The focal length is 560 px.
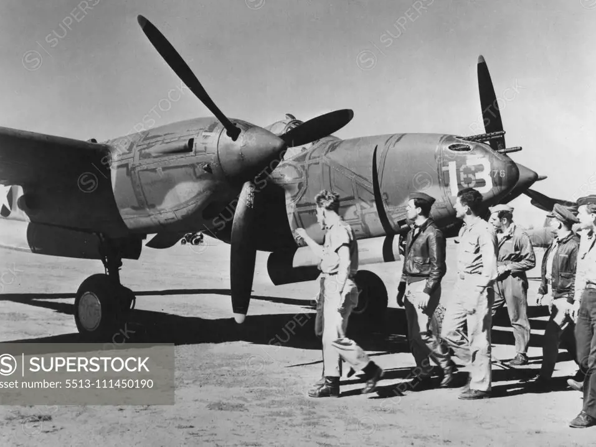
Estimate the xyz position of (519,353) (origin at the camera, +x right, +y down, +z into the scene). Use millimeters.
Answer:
(2873, 1695, 7248)

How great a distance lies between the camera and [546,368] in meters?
6.16

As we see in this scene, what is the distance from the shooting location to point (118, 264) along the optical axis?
8971mm

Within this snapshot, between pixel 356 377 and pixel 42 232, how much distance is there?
5.83 metres

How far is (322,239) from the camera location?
30.1 feet

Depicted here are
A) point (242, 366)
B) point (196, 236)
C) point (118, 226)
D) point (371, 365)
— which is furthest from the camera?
point (196, 236)

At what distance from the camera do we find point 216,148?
7.34m

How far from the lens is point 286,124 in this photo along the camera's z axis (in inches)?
388

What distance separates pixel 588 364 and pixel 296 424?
253 cm

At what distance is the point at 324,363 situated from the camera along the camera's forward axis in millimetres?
5553

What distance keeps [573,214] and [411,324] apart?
2.40m

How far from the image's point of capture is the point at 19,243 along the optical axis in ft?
31.4

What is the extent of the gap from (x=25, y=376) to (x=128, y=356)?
1.45 m

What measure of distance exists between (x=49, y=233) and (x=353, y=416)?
6.39 metres

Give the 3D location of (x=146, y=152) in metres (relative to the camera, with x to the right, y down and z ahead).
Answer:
(-2.14, -1.00, 7.89)

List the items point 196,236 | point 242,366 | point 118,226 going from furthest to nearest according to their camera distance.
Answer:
point 196,236
point 118,226
point 242,366

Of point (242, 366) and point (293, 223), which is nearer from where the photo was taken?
point (242, 366)

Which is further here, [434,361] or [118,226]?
[118,226]

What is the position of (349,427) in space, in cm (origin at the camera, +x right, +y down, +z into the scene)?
(43, 169, 464)

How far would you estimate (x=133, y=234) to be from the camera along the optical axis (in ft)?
27.7

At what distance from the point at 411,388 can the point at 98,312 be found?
15.7 ft

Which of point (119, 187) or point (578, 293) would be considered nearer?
point (578, 293)

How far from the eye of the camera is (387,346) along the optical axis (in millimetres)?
8593
